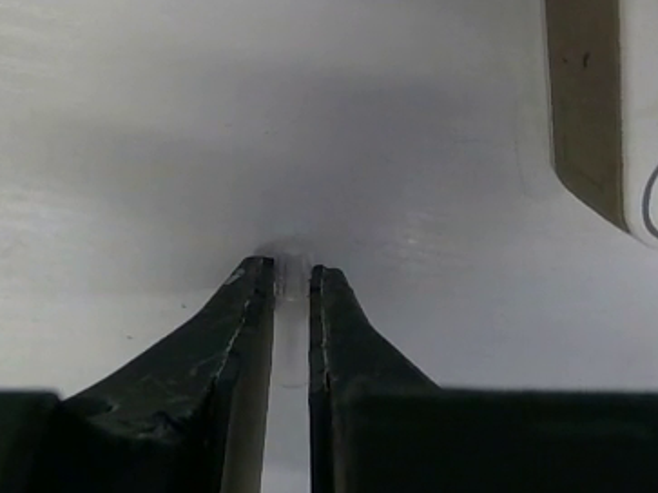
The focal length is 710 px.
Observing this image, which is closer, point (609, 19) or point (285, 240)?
point (609, 19)

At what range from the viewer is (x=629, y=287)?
17.1cm

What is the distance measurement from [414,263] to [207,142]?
53 mm

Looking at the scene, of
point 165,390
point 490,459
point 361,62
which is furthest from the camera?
point 361,62

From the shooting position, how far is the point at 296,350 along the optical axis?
0.315 feet

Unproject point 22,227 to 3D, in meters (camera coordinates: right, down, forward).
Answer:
(-0.059, -0.004, 0.136)

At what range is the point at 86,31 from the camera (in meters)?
0.12

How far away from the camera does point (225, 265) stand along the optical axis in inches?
5.83

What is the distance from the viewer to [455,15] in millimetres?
131

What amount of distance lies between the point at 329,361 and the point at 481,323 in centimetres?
8.4

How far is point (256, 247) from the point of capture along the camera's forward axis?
14.7 centimetres

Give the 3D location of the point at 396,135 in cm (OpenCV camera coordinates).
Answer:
(1.3, -2.2, 14.1)

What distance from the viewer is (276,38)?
127mm

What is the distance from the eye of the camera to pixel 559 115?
140 mm

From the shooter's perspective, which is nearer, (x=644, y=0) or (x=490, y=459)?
(x=490, y=459)

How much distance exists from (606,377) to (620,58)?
9.8 centimetres

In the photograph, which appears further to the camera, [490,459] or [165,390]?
[165,390]

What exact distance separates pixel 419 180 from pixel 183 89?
51 millimetres

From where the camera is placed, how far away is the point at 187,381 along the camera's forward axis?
8.4 centimetres

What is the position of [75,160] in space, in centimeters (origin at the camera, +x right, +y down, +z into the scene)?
(-4.7, -1.6, 13.1)

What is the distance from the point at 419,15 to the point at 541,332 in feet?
0.28

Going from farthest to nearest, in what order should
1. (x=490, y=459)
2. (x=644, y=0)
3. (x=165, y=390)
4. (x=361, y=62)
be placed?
(x=361, y=62)
(x=644, y=0)
(x=165, y=390)
(x=490, y=459)

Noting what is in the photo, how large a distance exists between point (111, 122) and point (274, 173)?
32 mm
